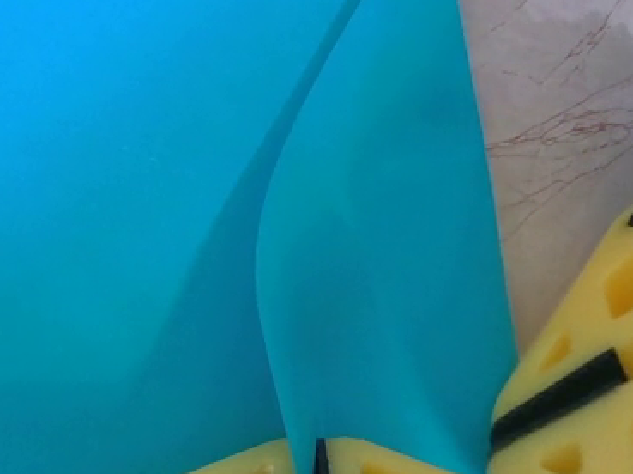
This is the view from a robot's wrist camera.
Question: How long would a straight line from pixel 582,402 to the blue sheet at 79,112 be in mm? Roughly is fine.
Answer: 70

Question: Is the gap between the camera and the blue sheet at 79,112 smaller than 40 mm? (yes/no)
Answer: No

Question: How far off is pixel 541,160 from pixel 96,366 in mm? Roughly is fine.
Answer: 71

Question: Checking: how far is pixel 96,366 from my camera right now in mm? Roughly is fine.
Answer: 83

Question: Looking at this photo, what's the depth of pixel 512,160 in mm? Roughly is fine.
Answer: 102

